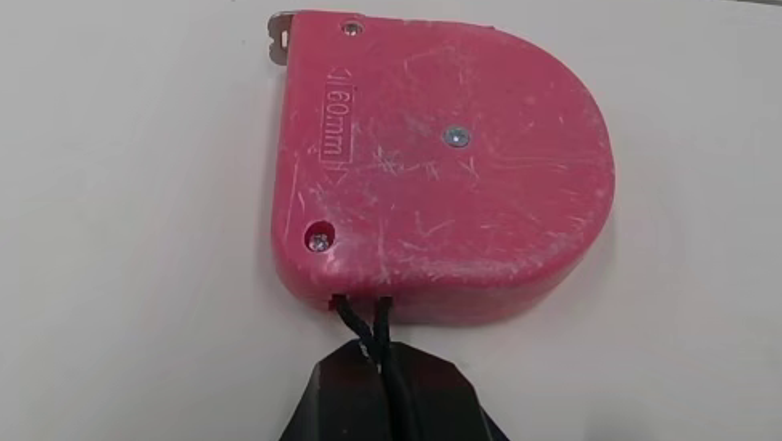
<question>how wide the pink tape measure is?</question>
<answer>About 0.057 metres</answer>
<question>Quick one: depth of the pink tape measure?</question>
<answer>About 0.102 metres</answer>
